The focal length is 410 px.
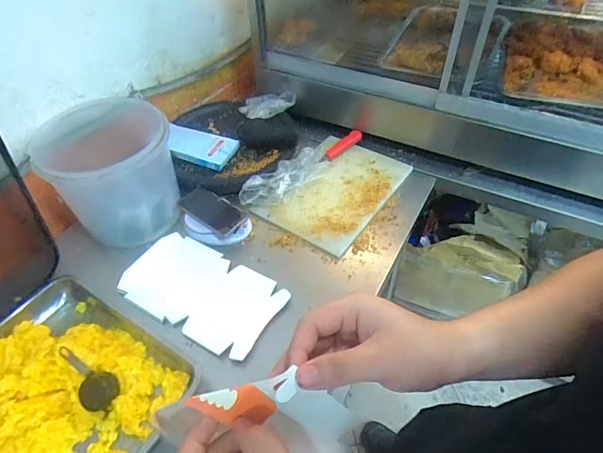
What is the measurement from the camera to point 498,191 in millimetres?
1007

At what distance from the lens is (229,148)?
1.054 m

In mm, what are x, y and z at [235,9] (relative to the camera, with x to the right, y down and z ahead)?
(-186, -608, 1153)

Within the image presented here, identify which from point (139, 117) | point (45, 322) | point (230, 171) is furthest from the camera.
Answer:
point (230, 171)

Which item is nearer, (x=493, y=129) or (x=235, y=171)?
(x=493, y=129)

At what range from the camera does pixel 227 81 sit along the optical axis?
49.98 inches

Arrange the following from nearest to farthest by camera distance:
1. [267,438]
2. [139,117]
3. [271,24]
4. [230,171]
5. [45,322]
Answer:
1. [267,438]
2. [45,322]
3. [139,117]
4. [230,171]
5. [271,24]

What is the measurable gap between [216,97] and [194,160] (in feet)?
1.178

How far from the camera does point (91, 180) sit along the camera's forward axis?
75.3cm

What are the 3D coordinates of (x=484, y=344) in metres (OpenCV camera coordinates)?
(0.142, 0.092, 0.319)

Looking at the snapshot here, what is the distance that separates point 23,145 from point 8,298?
0.309 metres

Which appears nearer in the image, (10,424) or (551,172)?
(10,424)

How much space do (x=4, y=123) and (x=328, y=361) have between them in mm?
817

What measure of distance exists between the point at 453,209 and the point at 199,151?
0.887m

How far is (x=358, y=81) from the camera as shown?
104.7cm

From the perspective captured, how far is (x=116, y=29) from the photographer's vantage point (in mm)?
907

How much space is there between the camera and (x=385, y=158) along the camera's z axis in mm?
1062

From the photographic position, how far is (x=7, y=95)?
77.2 cm

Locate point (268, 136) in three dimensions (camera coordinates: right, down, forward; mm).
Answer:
(-90, -245, 1116)

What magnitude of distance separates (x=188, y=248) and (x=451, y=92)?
67.7 centimetres

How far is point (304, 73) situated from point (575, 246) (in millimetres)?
923

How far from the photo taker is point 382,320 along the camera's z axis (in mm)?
307

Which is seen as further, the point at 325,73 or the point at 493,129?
the point at 325,73
